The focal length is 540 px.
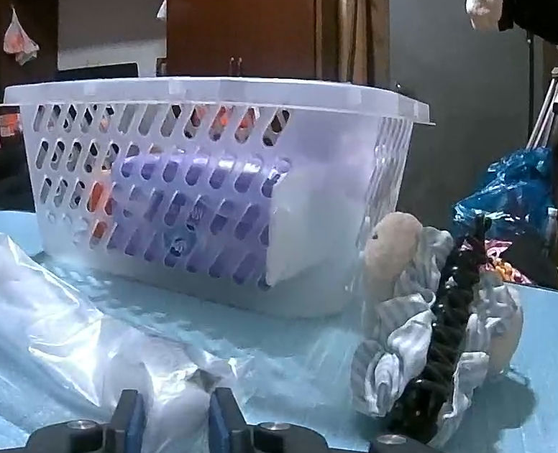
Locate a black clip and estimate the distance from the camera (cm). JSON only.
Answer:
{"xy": [446, 327], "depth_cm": 19.6}

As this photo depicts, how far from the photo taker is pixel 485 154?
8.515ft

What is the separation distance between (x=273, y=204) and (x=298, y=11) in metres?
2.35

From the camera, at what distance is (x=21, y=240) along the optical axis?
0.42 m

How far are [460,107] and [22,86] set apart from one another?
256.3cm

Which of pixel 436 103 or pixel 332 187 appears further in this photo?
pixel 436 103

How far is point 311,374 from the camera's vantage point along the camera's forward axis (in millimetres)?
238

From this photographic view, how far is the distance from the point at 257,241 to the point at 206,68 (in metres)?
2.44

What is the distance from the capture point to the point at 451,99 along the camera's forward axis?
2584 millimetres

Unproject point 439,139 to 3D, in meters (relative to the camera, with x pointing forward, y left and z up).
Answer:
(2.633, -0.825, 0.446)

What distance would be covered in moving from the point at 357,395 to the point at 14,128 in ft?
10.60

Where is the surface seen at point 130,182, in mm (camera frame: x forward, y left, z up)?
(320, 90, 28)

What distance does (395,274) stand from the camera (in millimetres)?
228

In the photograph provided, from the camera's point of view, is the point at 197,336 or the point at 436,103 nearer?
the point at 197,336

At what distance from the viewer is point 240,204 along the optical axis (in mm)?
291

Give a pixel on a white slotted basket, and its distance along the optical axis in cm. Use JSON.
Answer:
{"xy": [211, 184], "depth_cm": 29.6}

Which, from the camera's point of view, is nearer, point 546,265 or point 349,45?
point 546,265

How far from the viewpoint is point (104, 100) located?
297 mm

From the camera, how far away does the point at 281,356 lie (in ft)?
0.83
